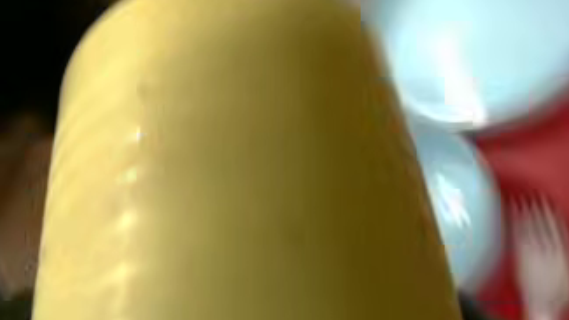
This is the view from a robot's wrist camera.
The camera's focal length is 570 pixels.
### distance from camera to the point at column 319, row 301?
71 millimetres from the camera.

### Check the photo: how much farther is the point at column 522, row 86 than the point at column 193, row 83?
That's about 282 millimetres.

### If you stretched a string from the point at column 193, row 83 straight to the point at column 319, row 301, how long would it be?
About 36 millimetres, straight-line.

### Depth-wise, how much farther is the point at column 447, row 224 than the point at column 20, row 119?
Roughly 145 millimetres farther from the camera.

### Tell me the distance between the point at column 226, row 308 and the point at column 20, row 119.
~181 millimetres

